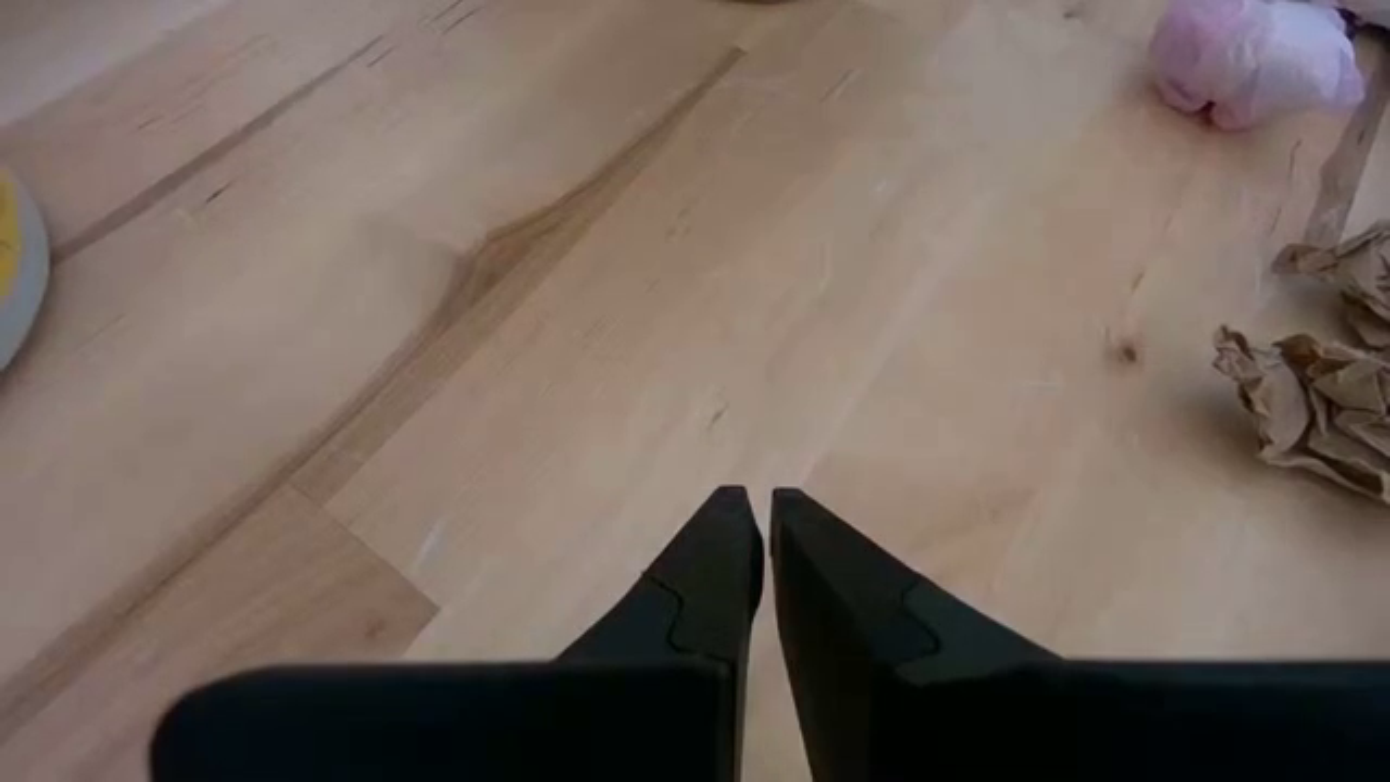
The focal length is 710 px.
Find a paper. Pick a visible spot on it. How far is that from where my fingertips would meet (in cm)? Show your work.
Where the fingertips would meet: at (766, 522), depth ≈ 11.0 cm
Paper: at (1315, 383), depth ≈ 15.7 cm
Forward = object depth - fingertip depth = 15.7 - 11.0 = 4.7 cm
Right of the fingertips ≈ 12.8 cm
Down from the fingertips ≈ -2.3 cm
Distance = √(forward² + right² + down²) = √(4.7² + 12.8² + (-2.3)²) = 13.8 cm
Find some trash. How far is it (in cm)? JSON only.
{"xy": [1252, 57], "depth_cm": 19.9}
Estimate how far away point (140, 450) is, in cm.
14.5
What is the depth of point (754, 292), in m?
0.177
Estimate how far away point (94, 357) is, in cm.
15.3
